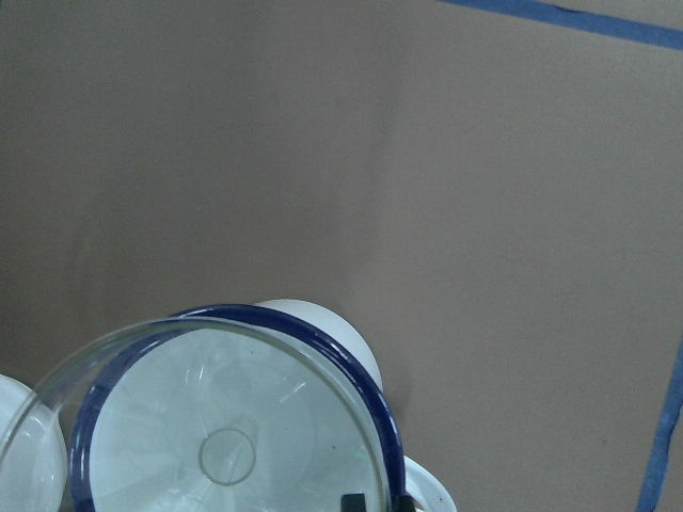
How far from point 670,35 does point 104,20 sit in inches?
11.58

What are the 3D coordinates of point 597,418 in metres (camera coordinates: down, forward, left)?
(0.081, 0.249, -0.129)

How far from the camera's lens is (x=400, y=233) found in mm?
256

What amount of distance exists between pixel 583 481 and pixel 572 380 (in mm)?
52

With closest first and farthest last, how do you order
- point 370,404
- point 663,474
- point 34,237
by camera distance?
point 370,404 → point 663,474 → point 34,237

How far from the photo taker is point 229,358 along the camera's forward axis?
18.3cm

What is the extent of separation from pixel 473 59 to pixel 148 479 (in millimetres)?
242

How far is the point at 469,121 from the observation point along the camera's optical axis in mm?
253

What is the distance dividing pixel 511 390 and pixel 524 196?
0.099 metres

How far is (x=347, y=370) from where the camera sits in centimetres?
18.3

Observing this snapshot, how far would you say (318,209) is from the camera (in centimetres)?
26.0

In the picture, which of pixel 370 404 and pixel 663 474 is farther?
pixel 663 474

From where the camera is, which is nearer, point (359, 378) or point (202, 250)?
point (359, 378)

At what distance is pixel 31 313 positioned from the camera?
0.272 m

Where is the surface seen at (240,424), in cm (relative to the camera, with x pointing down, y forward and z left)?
(6.1, 18.3, 3.7)

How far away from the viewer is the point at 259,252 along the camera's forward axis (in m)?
0.262

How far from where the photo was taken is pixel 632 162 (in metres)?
0.247
